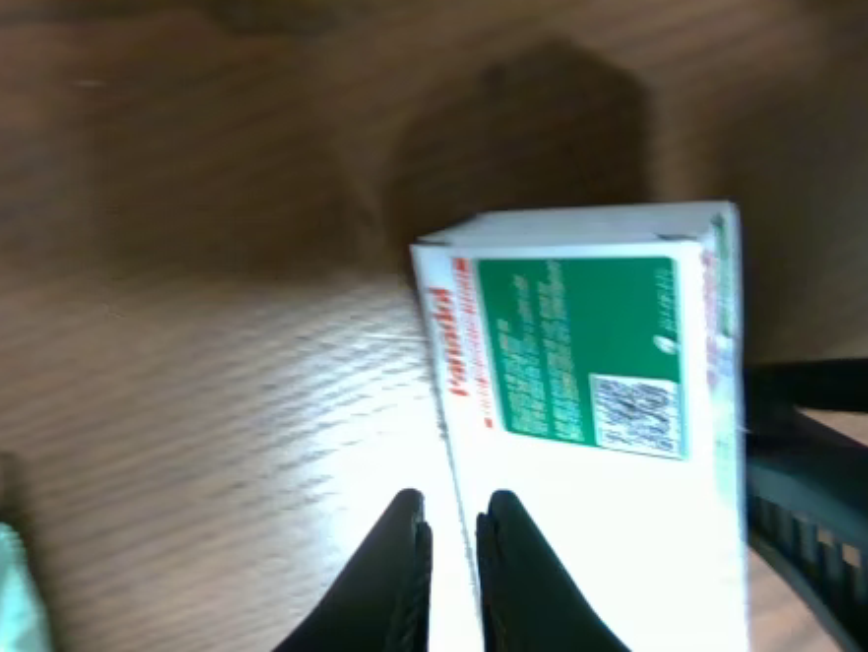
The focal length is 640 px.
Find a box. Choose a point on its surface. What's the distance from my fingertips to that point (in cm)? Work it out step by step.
Where the fingertips would meet: pixel (443, 524), depth ≈ 9.5 cm
Box: pixel (583, 314), depth ≈ 10.2 cm
Forward = object depth - fingertip depth = 10.2 - 9.5 = 0.7 cm
Right of the fingertips ≈ 2.2 cm
Down from the fingertips ≈ -3.1 cm
Distance = √(forward² + right² + down²) = √(0.7² + 2.2² + (-3.1)²) = 3.9 cm
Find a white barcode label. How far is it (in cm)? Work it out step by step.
Location: (634, 402)
Opposite edges: (594, 412), (682, 420)
Span in the image = √((682 - 594)² + (420 - 412)²) = 88 px
Real span ≈ 1.4 cm
Depth = focal length × real span / span in the image = 640 × 1.4 / 88 = 10.2 cm
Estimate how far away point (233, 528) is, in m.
0.14
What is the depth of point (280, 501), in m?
0.14
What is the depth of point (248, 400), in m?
0.14
